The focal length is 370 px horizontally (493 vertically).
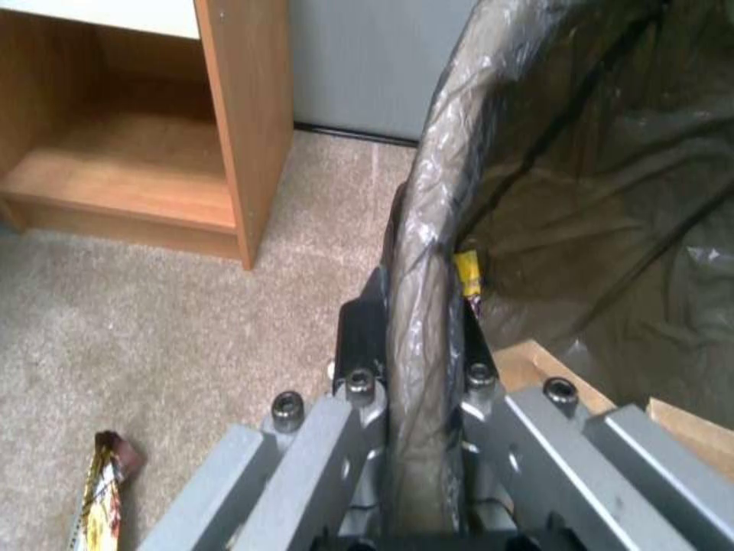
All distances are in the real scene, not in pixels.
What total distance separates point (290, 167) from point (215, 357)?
1.097ft

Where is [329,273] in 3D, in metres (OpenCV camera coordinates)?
(-0.062, -0.008, 0.628)

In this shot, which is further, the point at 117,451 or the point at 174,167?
the point at 174,167

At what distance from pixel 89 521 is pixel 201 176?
39.9cm

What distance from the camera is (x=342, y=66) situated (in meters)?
0.72

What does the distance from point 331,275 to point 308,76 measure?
322 mm

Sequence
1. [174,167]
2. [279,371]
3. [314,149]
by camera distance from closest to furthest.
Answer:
[279,371], [174,167], [314,149]

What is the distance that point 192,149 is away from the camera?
66.8 centimetres

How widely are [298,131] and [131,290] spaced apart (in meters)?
0.41

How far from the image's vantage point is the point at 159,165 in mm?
638

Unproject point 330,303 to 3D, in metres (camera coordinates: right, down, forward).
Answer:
(-0.057, 0.028, 0.595)

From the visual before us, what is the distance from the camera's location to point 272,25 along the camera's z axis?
1.915 ft

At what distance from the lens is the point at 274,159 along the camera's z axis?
0.69 metres

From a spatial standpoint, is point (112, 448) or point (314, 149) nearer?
point (112, 448)

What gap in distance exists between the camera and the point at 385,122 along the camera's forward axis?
789 mm

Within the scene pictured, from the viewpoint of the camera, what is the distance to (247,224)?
580 mm

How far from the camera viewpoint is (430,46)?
675 millimetres

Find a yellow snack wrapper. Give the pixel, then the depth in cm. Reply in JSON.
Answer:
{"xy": [104, 490], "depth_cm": 42.5}
